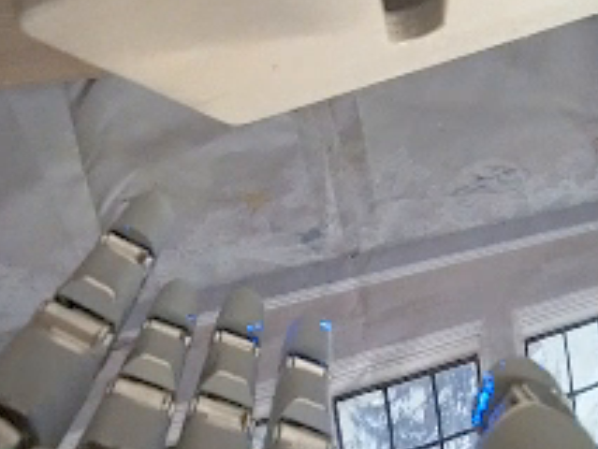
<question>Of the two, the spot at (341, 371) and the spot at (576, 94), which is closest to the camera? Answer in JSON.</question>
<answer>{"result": "spot at (341, 371)"}</answer>
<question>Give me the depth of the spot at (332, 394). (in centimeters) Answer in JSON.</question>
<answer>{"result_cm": 56}</answer>
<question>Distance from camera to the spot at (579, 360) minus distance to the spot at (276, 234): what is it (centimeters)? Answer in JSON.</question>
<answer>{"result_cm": 14}</answer>
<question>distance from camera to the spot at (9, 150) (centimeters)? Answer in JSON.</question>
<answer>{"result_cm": 48}</answer>
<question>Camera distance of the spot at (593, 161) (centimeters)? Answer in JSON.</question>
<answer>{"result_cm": 74}</answer>
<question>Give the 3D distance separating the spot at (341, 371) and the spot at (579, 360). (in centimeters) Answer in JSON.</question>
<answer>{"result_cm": 30}</answer>
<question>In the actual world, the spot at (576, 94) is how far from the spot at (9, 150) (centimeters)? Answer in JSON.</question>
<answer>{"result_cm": 59}</answer>
